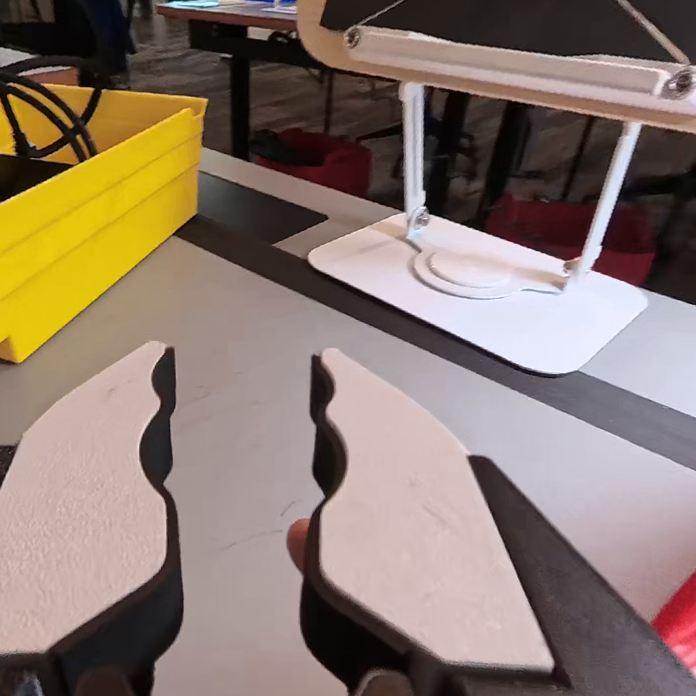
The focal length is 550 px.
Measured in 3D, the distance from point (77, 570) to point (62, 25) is 409 cm.
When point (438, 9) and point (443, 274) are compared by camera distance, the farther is point (443, 274).
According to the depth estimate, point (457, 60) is 35 cm from the camera.
